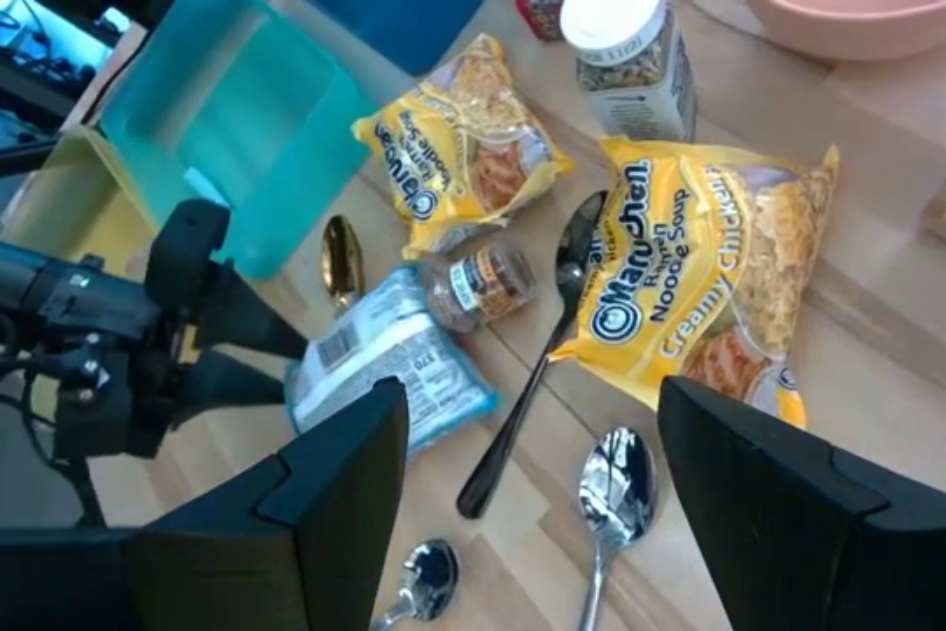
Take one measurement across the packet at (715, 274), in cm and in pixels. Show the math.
Real size ~ 9.7 cm
Edge pixels: (591, 259), (803, 285)
Apparent size = sqrt((803 - 591)**2 + (285 - 259)**2) = 214 px
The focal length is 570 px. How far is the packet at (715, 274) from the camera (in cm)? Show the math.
Depth = focal length * real size / apparent size = 570 * 9.7 / 214 = 25.8 cm
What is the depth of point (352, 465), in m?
0.074
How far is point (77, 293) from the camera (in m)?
0.311
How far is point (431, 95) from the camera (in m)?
0.370
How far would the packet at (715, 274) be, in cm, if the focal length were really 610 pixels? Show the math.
Depth = focal length * real size / apparent size = 610 * 9.7 / 214 = 27.6 cm
